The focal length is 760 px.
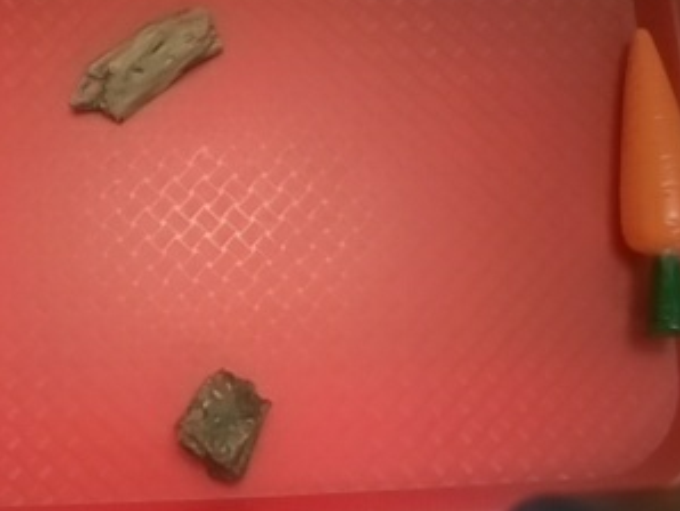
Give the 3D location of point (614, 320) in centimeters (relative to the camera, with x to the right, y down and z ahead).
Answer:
(11.0, 2.6, 31.7)

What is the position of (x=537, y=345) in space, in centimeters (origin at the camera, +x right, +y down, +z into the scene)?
(7.8, 3.5, 30.9)

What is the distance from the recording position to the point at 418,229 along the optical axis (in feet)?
1.017

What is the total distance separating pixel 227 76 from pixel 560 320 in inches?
6.50

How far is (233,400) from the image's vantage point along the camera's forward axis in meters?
0.276

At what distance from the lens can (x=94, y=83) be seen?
0.296 metres

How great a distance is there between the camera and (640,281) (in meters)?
0.322

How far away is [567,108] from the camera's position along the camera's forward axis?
13.11 inches

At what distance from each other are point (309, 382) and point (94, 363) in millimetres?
83

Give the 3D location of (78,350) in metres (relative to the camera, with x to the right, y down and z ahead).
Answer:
(-0.098, 0.035, 0.276)

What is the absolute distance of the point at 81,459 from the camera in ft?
0.877

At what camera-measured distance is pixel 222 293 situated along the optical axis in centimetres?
29.0

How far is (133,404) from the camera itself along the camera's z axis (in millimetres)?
275

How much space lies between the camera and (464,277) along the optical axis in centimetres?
30.9

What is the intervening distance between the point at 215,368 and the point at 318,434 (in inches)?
1.84

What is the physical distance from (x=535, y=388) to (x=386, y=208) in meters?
0.092

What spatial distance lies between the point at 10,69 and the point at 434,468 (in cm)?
23.0

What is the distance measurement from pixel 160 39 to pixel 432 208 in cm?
12.7
